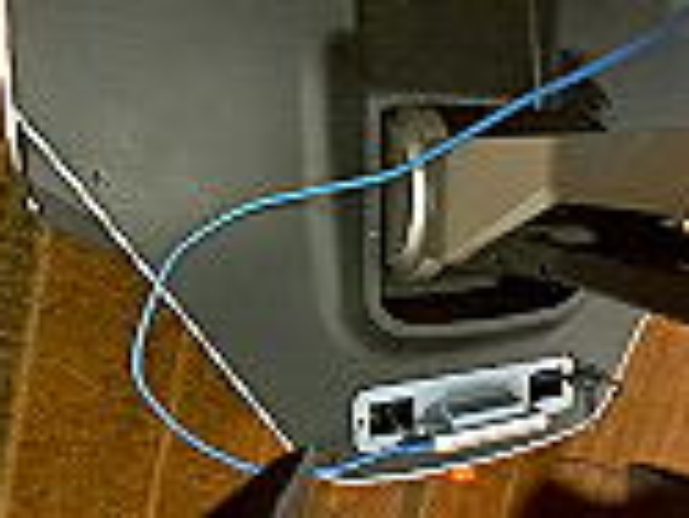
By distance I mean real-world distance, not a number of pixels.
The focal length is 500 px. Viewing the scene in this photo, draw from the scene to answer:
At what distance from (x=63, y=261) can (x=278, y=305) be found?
1.286ft

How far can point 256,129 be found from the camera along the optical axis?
1.165ft

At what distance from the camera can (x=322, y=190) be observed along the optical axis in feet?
1.06

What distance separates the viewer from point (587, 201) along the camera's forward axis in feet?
0.69

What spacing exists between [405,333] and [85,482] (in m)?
0.56

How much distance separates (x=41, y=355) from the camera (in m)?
0.65

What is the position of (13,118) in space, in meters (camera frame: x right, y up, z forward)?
(-0.200, 0.086, 0.322)

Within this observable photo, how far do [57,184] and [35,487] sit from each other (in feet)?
1.73

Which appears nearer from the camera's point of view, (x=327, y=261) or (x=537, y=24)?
(x=327, y=261)

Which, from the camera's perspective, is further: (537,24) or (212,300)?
(537,24)

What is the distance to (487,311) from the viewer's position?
0.41 metres

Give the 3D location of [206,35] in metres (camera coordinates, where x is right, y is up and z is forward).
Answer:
(-0.092, 0.150, 0.345)

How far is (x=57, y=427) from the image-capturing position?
67.2 centimetres

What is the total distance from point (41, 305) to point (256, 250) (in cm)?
41.6

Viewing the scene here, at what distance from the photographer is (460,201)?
0.28m

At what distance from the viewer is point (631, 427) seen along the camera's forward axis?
98.6 cm

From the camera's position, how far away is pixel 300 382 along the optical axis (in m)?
0.38

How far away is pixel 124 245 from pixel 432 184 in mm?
205

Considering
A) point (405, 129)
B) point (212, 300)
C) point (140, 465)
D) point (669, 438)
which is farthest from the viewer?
point (669, 438)

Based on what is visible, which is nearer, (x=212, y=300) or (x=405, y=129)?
(x=405, y=129)

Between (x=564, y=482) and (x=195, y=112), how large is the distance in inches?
39.35

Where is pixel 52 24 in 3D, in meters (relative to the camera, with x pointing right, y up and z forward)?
(-0.178, 0.144, 0.323)

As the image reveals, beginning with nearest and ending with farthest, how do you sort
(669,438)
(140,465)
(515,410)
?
(515,410), (140,465), (669,438)
